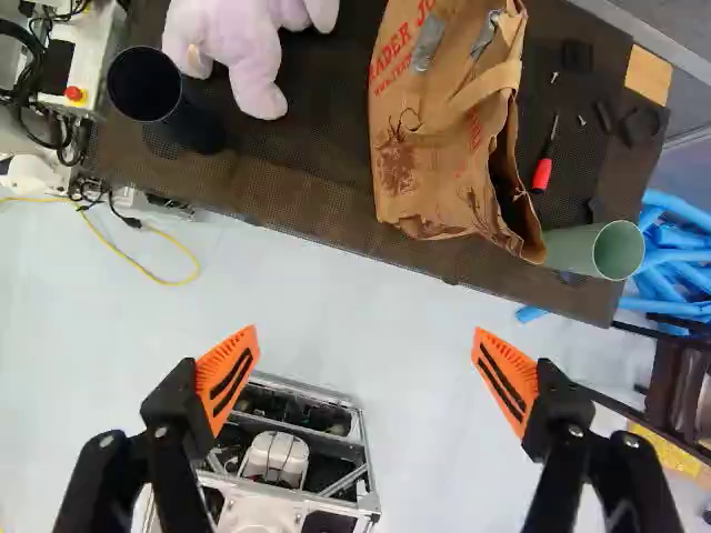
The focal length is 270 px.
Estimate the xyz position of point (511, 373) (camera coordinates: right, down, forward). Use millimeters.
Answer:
(74, 49, 132)

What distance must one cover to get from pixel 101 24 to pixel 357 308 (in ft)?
3.653

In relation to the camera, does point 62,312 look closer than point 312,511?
No

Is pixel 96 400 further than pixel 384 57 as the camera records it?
Yes

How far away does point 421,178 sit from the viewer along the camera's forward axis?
41.0 centimetres

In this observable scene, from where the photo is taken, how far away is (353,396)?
1.238 m

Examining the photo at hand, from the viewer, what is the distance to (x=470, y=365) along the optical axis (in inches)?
51.14

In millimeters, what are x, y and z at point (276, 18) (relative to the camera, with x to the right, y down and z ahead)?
(-132, -383, 386)

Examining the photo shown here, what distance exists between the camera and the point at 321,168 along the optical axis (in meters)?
0.497

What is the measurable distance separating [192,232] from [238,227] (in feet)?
0.592

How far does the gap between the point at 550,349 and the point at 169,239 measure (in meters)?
1.842

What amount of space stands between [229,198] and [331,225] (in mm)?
190

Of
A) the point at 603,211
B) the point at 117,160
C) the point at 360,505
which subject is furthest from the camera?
the point at 360,505

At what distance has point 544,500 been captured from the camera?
8.1cm

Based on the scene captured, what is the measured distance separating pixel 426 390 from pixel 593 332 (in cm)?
93.0

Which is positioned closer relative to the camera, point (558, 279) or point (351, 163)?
point (351, 163)

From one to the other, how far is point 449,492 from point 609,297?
1263 millimetres

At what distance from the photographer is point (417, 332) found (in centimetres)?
125.6

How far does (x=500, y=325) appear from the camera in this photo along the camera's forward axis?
1.303 meters

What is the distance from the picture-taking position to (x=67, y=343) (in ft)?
3.424

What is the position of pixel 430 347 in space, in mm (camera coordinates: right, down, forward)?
(314, 342, 1271)

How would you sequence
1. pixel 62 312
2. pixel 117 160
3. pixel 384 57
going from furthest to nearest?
1. pixel 62 312
2. pixel 117 160
3. pixel 384 57

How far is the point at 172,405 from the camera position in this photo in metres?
0.110
